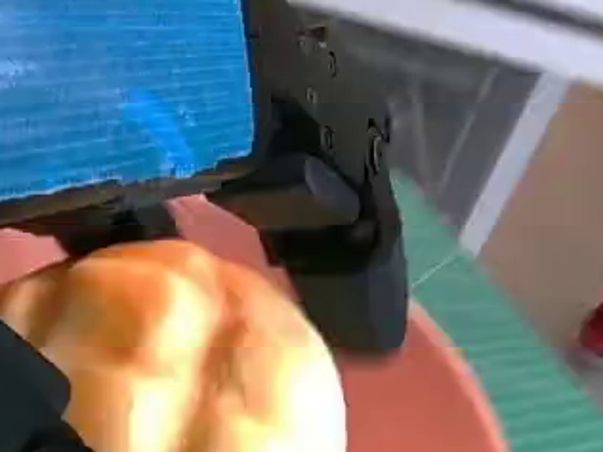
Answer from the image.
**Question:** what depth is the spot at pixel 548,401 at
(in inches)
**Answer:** Roughly 14.4 inches

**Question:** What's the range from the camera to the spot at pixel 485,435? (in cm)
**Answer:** Roughly 21.7 centimetres

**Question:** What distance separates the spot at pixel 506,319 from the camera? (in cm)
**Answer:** Roughly 41.4 centimetres

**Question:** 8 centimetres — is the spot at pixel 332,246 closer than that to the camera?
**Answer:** No

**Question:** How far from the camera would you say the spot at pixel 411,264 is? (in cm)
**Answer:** Roughly 43.5 centimetres

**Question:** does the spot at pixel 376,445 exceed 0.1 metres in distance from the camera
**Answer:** Yes

